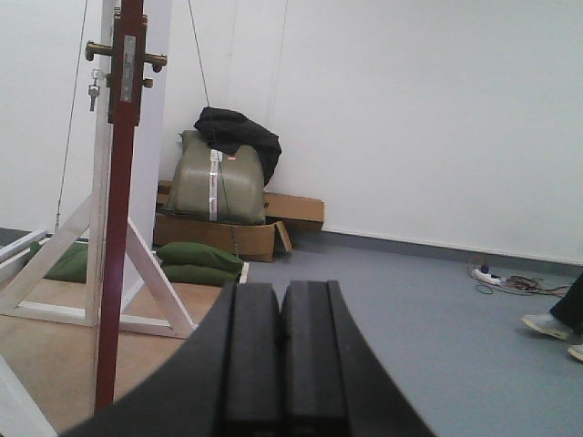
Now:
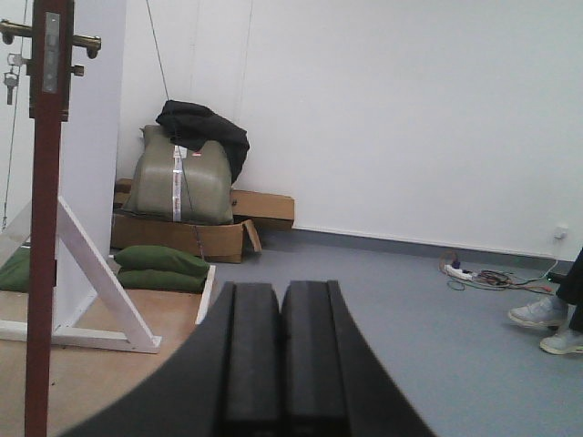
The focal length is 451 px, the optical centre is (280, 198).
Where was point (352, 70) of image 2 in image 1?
[383, 78]
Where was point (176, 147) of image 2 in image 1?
[212, 151]
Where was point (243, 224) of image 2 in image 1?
[275, 225]
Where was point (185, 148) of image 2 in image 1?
[221, 152]
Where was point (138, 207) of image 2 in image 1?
[177, 207]
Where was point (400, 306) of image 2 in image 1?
[427, 307]
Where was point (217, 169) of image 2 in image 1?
[250, 172]
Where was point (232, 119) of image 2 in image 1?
[265, 125]
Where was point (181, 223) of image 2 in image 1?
[217, 223]
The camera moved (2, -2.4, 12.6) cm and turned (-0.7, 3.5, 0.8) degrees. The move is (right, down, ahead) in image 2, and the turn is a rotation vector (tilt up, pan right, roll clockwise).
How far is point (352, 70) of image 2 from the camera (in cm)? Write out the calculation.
Match in image 1: (383, 78)
Lens distortion: small
With the camera's turn undone = (383, 78) rotated by (0.7, -3.5, -0.8) degrees = (353, 72)
Parallax in y = 72 - 70 = 2 px, too small to triangulate
Depth: about 313.5 cm
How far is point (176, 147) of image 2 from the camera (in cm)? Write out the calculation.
Match in image 1: (212, 151)
Lens distortion: small
With the camera's turn undone = (212, 151) rotated by (0.7, -3.5, -0.8) degrees = (183, 146)
Parallax in x = 183 - 176 = 7 px, too small to triangulate
Depth: about 281.5 cm
